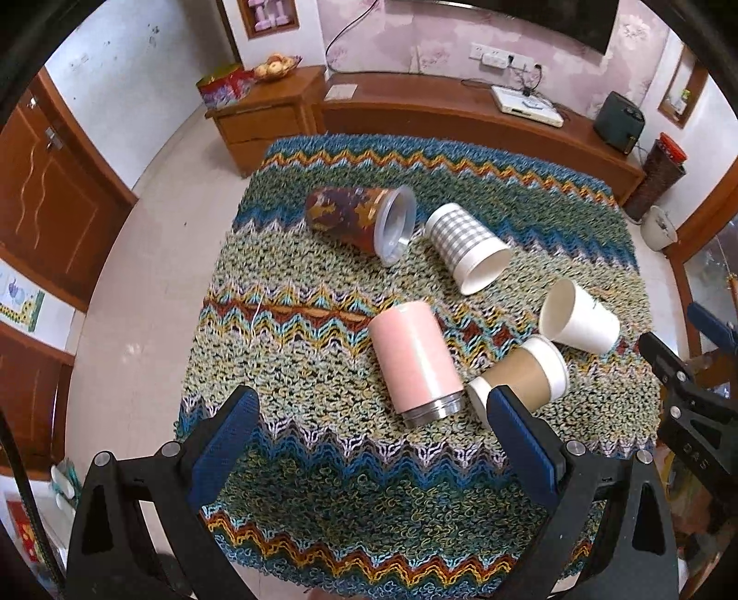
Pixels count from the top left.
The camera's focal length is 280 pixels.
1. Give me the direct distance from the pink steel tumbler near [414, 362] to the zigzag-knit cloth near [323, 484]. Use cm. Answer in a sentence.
A string stretched from the pink steel tumbler near [414, 362] to the zigzag-knit cloth near [323, 484] would measure 15.6 cm.
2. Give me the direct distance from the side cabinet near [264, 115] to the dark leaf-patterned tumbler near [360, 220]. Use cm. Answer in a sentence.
A string stretched from the side cabinet near [264, 115] to the dark leaf-patterned tumbler near [360, 220] would measure 106.1 cm.
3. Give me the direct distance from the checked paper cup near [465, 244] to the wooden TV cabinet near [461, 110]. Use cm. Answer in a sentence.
A string stretched from the checked paper cup near [465, 244] to the wooden TV cabinet near [461, 110] would measure 103.0 cm.
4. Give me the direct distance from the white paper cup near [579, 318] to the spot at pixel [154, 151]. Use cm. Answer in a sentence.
A string stretched from the white paper cup near [579, 318] to the spot at pixel [154, 151] would measure 246.4 cm.
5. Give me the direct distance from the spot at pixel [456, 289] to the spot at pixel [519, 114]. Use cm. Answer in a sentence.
A string stretched from the spot at pixel [456, 289] to the spot at pixel [519, 114] would measure 113.5 cm.
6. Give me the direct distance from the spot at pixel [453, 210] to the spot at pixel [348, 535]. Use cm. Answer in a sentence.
A string stretched from the spot at pixel [453, 210] to the spot at pixel [348, 535] would measure 35.5 cm.
